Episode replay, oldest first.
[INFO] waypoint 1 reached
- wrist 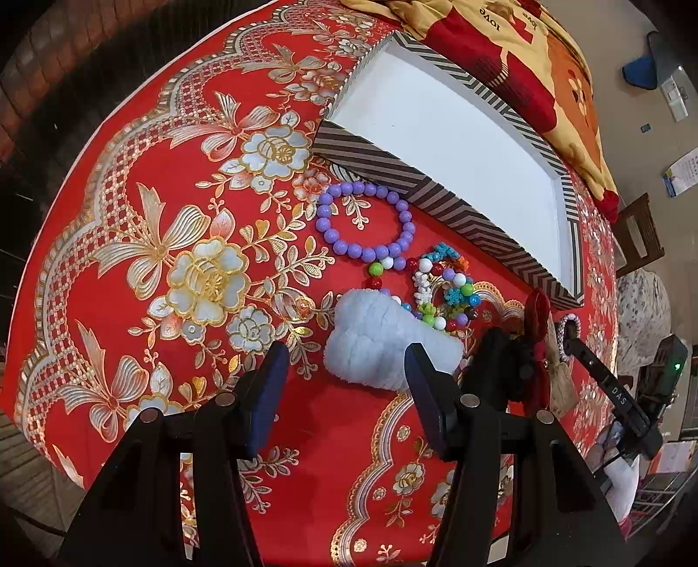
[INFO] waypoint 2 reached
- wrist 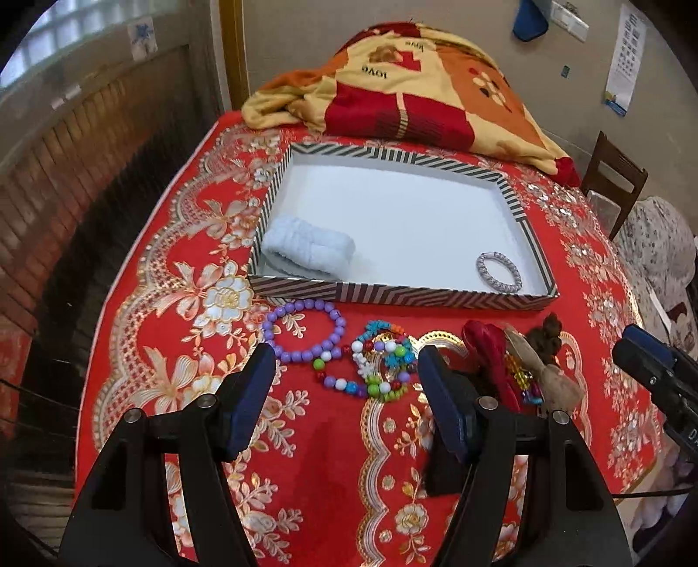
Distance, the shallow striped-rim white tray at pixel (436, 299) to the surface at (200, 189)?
about 33.9 centimetres
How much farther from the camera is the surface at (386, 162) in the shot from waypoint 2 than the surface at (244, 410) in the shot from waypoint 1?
28.1 centimetres
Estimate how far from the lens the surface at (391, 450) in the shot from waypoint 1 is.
about 16.1 centimetres
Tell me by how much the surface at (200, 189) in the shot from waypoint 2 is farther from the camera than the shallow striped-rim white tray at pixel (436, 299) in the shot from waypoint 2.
about 9.0 centimetres
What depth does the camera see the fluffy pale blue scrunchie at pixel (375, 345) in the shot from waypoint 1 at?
about 12.9 centimetres
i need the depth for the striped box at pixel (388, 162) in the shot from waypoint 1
about 15.8 centimetres
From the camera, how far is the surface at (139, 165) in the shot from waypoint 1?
about 13.7 centimetres
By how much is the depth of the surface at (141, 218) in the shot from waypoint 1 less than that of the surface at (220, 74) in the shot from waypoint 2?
37.4 centimetres
